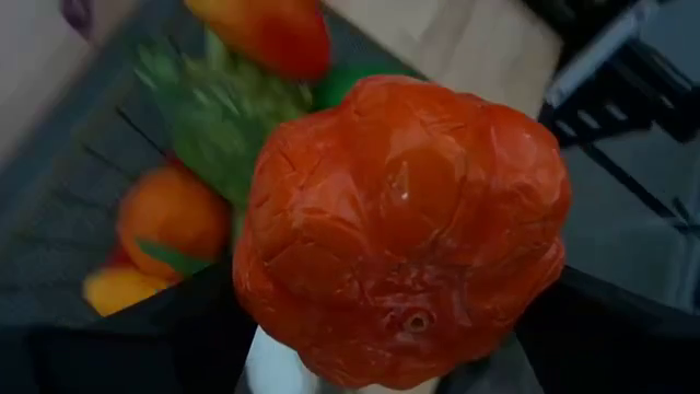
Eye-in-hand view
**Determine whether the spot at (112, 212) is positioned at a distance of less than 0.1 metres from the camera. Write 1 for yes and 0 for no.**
0

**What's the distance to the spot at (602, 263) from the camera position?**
roughly 1.781 metres

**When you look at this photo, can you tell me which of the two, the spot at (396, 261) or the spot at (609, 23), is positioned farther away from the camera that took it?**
the spot at (609, 23)

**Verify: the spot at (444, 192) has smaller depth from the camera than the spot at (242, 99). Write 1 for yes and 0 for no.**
1

